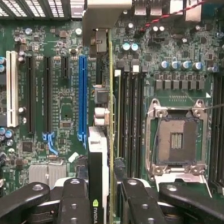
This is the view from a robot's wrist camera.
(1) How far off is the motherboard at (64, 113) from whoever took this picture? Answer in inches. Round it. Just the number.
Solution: 11
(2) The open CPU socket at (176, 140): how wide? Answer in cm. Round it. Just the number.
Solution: 8
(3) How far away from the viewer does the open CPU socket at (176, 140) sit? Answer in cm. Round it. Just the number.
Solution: 27
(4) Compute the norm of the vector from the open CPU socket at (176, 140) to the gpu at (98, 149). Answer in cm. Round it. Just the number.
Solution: 18
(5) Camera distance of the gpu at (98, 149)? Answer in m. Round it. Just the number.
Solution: 0.13
